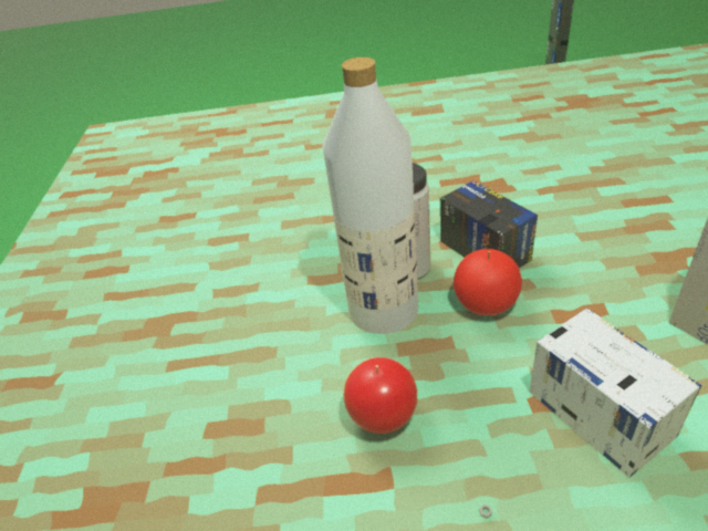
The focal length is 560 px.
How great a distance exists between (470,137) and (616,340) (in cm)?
56.8

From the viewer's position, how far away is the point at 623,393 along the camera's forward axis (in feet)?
1.591

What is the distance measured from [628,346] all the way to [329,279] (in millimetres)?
378

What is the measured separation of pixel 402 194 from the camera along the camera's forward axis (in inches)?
22.09

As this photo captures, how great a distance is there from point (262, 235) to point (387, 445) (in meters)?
0.407

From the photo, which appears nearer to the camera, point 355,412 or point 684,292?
point 355,412

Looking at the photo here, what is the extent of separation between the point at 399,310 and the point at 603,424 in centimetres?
24.4

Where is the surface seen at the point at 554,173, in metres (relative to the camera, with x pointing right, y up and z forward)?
(0.320, 0.147, 0.896)

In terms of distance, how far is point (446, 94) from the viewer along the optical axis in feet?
3.795

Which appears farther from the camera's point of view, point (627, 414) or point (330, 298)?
point (330, 298)

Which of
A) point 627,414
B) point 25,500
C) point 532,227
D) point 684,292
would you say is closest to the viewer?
point 627,414

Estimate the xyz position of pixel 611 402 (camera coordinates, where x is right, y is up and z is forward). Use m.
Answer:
(0.222, -0.118, 0.485)

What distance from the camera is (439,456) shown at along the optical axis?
546mm

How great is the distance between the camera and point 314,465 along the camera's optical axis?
21.78 inches

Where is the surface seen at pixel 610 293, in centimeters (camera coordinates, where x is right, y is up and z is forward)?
(31.2, -3.4, 68.5)

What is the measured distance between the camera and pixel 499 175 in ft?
2.981

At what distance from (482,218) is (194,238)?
0.439 m

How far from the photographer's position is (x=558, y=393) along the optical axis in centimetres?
54.6

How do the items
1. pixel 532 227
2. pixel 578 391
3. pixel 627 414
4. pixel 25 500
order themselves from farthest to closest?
pixel 532 227, pixel 25 500, pixel 578 391, pixel 627 414

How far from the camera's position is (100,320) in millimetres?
747

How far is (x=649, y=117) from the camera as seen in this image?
99.7 centimetres

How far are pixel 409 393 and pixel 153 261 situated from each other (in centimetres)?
47.3
